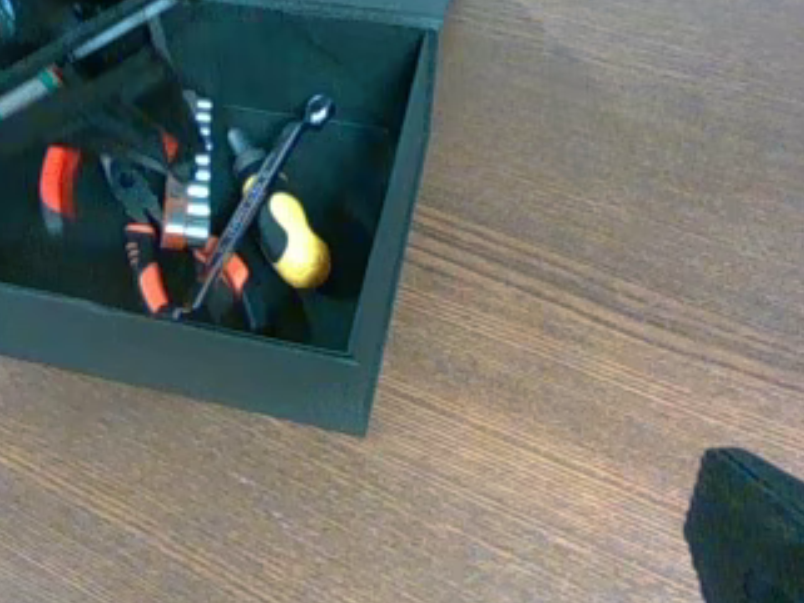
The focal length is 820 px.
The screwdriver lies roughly 29.4 cm from the fingertips.
